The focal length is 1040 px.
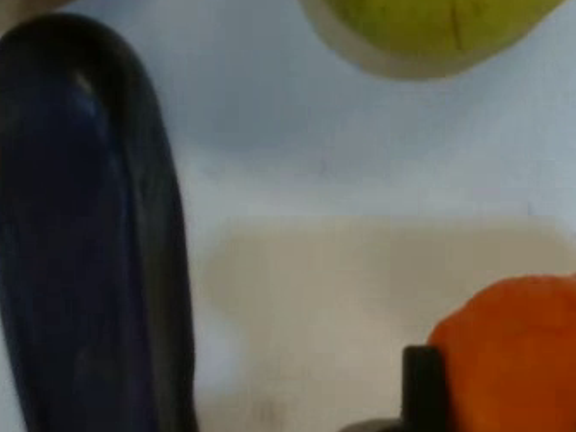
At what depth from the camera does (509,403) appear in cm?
15.1

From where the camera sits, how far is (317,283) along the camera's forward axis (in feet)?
0.906

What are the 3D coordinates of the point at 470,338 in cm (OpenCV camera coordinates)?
(2.9, 2.0, 16.4)

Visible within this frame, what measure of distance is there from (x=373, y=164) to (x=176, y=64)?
0.060 meters

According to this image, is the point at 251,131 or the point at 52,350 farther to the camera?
the point at 251,131

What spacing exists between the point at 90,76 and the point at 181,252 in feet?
0.174

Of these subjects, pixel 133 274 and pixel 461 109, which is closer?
pixel 133 274

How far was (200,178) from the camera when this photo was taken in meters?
0.283

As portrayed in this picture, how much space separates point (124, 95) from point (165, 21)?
1.67 inches

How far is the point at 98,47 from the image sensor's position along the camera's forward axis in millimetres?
252

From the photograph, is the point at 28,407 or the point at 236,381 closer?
the point at 28,407

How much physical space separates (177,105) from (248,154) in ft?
0.076

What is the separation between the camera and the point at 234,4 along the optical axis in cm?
28.1

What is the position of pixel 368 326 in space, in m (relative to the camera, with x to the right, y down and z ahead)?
(0.021, 0.029, 0.273)

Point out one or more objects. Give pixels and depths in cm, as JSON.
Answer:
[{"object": "dark purple elongated eggplant", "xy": [79, 302], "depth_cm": 24.8}]

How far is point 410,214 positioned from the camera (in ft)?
0.889

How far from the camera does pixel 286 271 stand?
0.912 feet

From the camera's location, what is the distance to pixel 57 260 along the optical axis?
248 mm
